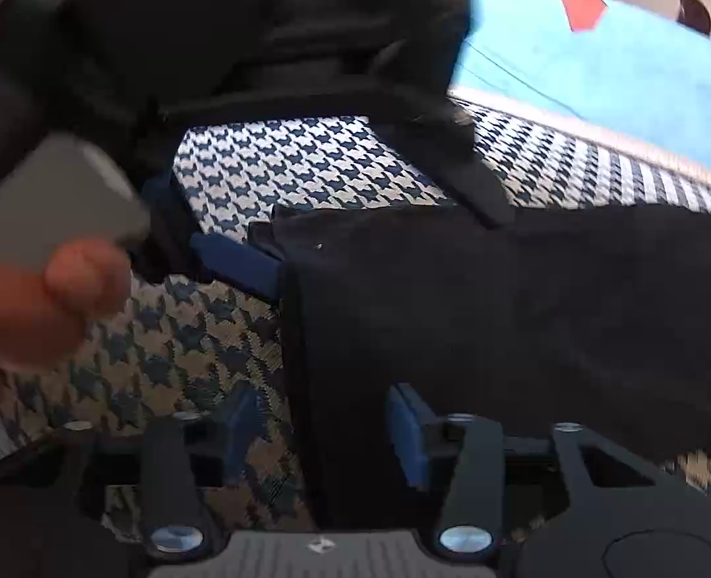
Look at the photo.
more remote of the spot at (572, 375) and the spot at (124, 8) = The spot at (572, 375)
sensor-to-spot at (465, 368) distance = 20 centimeters
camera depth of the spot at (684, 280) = 24 centimeters
